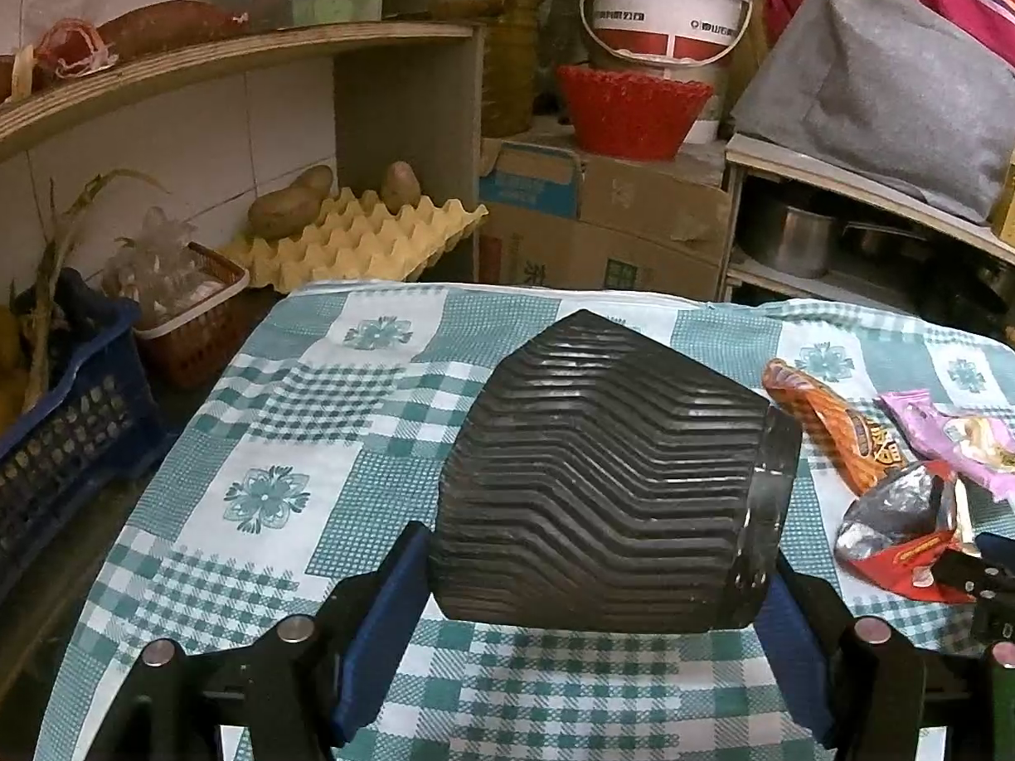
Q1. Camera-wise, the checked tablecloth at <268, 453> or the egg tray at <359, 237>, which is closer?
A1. Pretty sure it's the checked tablecloth.

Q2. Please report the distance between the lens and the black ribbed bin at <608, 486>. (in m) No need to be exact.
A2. Approximately 0.10 metres.

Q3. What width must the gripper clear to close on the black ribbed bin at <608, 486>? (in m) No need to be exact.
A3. Maybe 0.07 metres.

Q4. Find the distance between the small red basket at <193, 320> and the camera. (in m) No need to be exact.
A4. The small red basket at <193, 320> sits about 0.34 metres away.

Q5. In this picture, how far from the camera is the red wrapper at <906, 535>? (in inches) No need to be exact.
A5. I'd say 8 inches.

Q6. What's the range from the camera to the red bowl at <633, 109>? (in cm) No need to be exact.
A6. Somewhere near 62 centimetres.

